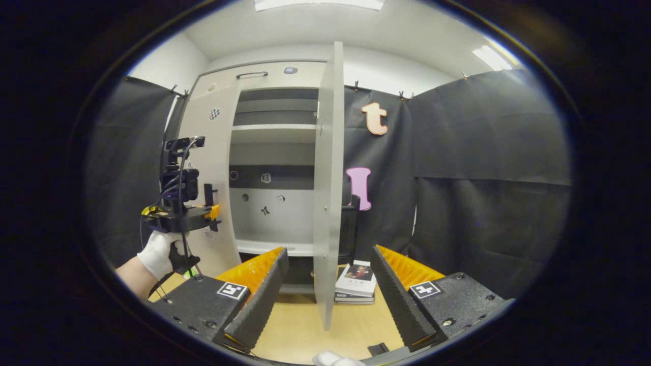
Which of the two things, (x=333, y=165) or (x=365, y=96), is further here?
(x=365, y=96)

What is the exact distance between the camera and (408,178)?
103.7 cm

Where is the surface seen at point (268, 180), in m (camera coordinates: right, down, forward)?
(-0.276, -0.036, 0.738)

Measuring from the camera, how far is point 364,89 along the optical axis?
1.00m

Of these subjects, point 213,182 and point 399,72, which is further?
point 399,72

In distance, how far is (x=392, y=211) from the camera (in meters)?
1.04

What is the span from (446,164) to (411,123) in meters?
0.47

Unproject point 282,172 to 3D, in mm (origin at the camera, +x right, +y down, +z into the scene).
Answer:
(-208, -79, 741)

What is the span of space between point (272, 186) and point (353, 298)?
68.0 cm

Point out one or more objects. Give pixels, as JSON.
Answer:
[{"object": "wooden floor", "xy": [300, 325]}]

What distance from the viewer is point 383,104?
101.6 cm

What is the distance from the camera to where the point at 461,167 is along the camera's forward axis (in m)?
0.68

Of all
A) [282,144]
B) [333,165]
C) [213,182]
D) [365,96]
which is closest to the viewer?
[333,165]

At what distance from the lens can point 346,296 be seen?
0.53m

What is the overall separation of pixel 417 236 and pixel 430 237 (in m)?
0.12

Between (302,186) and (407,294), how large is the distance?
725mm

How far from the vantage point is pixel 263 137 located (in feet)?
1.81

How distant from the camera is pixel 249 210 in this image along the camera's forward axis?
29.13 inches
